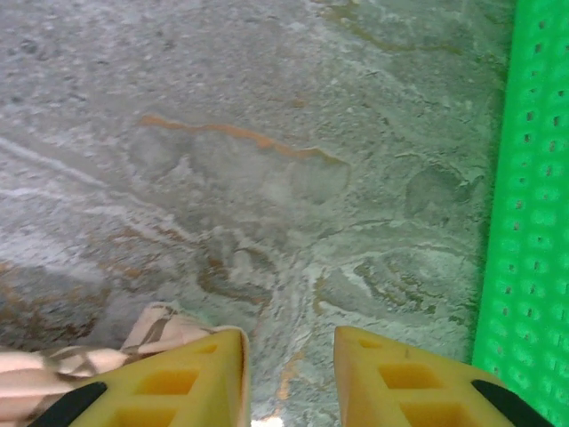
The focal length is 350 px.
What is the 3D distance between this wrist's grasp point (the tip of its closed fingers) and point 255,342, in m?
0.03

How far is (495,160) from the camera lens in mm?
138

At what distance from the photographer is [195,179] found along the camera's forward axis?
4.11 inches

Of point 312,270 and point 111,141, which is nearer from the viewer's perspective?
point 111,141

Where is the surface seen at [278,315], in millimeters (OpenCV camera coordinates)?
(-2, 34, 117)

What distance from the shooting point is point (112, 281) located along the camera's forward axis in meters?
0.10

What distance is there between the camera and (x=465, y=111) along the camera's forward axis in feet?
0.43

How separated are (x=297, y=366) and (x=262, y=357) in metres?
0.01

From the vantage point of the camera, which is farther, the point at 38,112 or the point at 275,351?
the point at 275,351

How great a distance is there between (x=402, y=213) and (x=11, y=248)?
0.401ft

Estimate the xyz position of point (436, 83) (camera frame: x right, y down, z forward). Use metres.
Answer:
(0.055, -0.048, 0.126)

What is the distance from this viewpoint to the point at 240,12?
103 millimetres

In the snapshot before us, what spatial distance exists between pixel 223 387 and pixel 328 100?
8.9cm

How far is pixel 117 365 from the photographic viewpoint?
3.73 inches

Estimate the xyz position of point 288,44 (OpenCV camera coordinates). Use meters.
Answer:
(0.001, -0.053, 0.108)

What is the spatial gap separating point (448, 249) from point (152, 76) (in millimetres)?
121

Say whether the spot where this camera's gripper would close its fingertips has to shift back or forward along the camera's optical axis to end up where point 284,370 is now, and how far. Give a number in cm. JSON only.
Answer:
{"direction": "forward", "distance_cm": 2.7}

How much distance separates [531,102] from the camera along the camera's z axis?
120mm

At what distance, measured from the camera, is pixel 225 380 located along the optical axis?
71 mm

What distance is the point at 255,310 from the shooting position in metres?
0.12

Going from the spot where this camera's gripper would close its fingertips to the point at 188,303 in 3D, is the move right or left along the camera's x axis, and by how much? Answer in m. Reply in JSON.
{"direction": "left", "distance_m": 0.031}

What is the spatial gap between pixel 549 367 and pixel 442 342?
1.54 inches

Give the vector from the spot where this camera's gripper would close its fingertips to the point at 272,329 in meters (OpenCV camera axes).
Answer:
(-0.006, 0.004, 0.024)

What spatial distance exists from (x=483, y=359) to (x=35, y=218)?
162 millimetres

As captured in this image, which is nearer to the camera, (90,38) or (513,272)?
(90,38)
